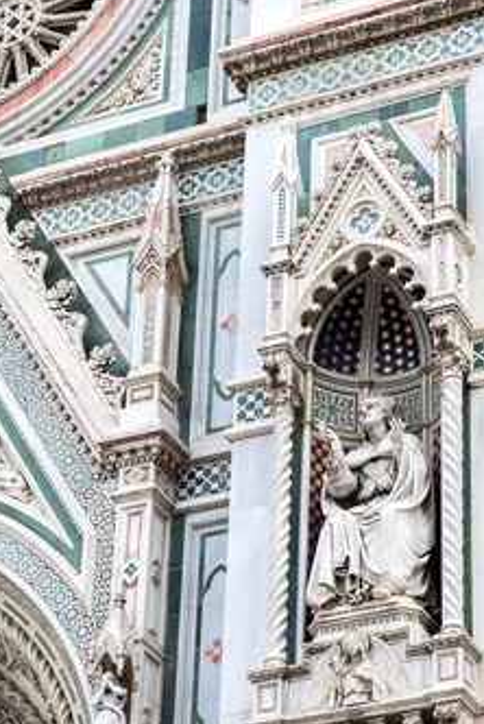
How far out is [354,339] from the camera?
1627cm

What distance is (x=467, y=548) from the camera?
15.0m

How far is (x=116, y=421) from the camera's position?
57.4 feet

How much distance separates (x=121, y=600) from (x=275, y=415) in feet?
5.41

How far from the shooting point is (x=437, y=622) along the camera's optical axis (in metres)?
14.9

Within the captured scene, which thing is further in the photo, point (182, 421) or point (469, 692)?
point (182, 421)

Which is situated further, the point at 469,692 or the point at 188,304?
the point at 188,304

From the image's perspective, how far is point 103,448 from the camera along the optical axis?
17.3 metres

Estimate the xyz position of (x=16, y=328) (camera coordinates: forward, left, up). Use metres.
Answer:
(18.17, 1.56, 0.23)

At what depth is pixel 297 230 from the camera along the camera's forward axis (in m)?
16.5

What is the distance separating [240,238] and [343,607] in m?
3.61

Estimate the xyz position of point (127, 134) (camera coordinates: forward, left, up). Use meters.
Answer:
(19.32, 0.84, 1.67)

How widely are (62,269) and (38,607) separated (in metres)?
2.87

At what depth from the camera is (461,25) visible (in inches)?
666

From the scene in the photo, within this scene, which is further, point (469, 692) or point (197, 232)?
point (197, 232)

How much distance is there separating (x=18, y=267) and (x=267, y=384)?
3059 millimetres

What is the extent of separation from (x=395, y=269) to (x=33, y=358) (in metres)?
3.15

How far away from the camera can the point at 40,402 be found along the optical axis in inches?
702

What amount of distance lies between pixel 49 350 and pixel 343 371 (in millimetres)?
2626

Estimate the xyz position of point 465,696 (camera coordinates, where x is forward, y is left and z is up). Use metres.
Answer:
(14.28, -1.22, -1.83)

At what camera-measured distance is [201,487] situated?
1719 centimetres
